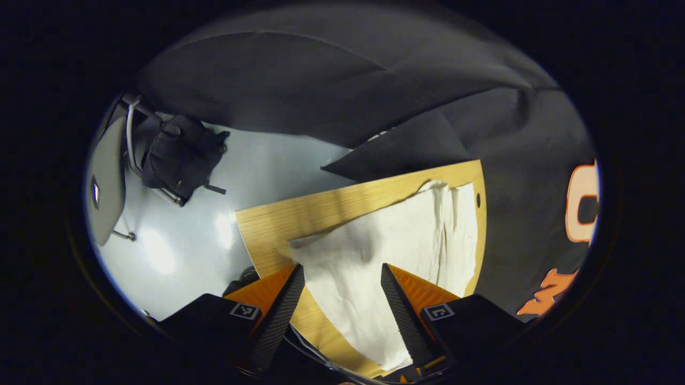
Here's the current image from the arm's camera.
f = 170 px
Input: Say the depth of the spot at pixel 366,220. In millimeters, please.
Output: 174 millimeters
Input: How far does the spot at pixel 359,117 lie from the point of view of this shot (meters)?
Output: 0.544 meters
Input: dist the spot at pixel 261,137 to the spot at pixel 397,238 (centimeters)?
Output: 82.0 centimeters
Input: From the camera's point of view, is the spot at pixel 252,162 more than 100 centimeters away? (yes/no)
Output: no
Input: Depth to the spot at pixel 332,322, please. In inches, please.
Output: 5.7 inches
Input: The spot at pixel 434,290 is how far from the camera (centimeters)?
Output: 8.4 centimeters
